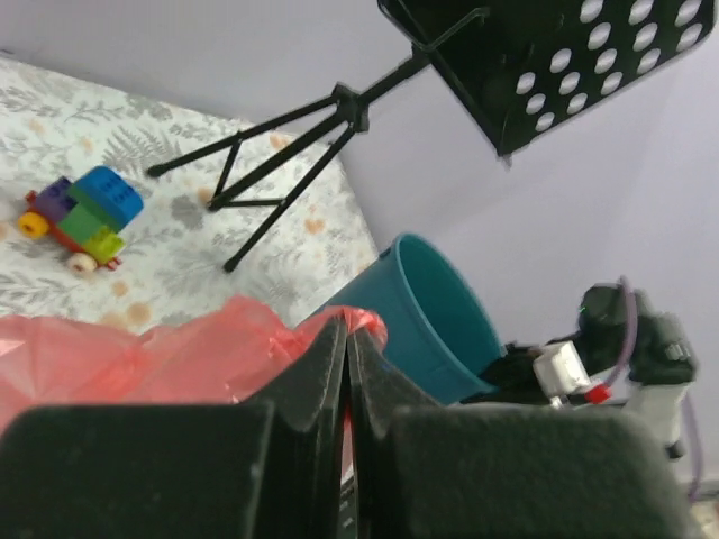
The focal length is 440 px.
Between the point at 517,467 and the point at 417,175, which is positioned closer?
the point at 517,467

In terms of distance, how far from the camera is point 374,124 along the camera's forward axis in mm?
1158

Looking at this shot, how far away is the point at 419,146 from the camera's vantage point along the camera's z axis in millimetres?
1106

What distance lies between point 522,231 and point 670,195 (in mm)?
285

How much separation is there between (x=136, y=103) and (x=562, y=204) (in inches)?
33.69

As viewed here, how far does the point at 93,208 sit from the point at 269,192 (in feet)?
1.448

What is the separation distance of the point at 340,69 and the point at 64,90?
1.660 feet

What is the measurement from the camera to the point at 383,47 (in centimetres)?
88.8

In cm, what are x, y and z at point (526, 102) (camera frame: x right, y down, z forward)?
(22.1, -21.5, 55.0)

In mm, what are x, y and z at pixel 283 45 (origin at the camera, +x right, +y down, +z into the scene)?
(-116, -395, 757)

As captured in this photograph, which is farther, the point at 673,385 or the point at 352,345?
the point at 673,385

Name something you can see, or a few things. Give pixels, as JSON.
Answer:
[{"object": "bin", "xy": [433, 304]}]

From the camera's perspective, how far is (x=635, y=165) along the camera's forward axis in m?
0.887

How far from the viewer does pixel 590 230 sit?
941 millimetres

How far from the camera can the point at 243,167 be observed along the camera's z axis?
839mm

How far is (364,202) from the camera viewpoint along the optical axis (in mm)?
1199

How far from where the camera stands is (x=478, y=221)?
1.056 m

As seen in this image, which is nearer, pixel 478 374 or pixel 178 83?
pixel 478 374
